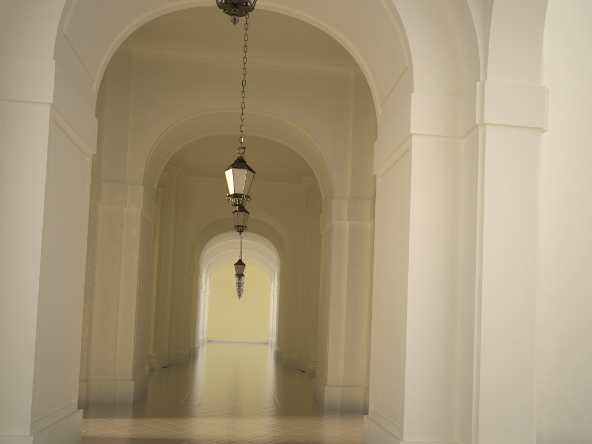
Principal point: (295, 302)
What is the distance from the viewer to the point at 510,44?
496 centimetres

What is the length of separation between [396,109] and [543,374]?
3972 millimetres

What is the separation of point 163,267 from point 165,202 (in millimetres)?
2196

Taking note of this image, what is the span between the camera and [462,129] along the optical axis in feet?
17.2

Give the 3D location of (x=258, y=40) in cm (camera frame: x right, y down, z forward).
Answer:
(-68, -468, 905)

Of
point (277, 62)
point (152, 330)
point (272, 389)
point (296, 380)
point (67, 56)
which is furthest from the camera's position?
point (152, 330)

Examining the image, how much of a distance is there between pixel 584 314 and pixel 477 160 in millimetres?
3283

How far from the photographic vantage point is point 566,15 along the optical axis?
277 inches

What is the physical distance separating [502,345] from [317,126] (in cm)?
641

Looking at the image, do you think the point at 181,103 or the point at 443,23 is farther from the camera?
the point at 181,103

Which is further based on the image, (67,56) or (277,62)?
(277,62)

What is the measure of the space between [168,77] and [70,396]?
21.1ft

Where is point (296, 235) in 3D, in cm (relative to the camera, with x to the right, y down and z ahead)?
(3, -242, 1825)

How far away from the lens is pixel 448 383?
5.20 m

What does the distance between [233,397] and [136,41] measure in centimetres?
703

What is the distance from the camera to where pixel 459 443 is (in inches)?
200

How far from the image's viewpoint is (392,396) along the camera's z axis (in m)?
5.53

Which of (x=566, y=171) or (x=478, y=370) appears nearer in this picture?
(x=478, y=370)

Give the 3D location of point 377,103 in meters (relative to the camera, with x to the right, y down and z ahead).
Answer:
(1.06, -2.59, 6.58)

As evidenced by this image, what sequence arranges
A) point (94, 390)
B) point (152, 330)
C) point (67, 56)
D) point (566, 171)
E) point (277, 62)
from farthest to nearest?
point (152, 330) → point (277, 62) → point (94, 390) → point (566, 171) → point (67, 56)

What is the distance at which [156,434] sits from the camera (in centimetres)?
683

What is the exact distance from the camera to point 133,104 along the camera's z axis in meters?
9.40

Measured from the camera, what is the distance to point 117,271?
9151 mm
